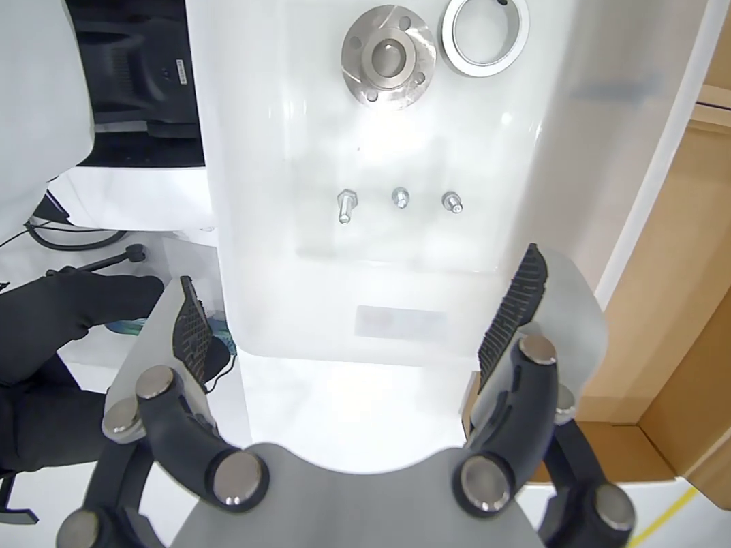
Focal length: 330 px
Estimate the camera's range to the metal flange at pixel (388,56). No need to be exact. I'd say 18 centimetres.
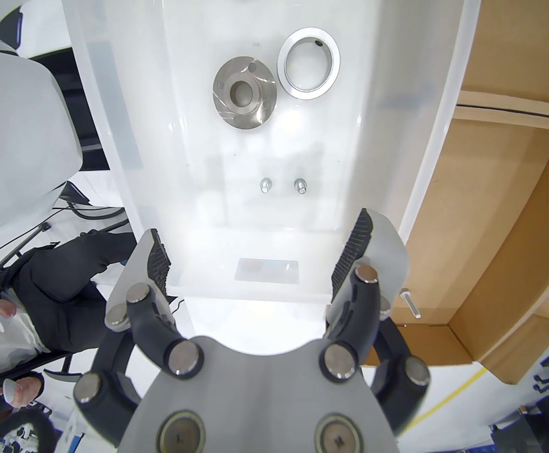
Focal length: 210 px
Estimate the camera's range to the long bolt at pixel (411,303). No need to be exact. I'd say 27 centimetres.
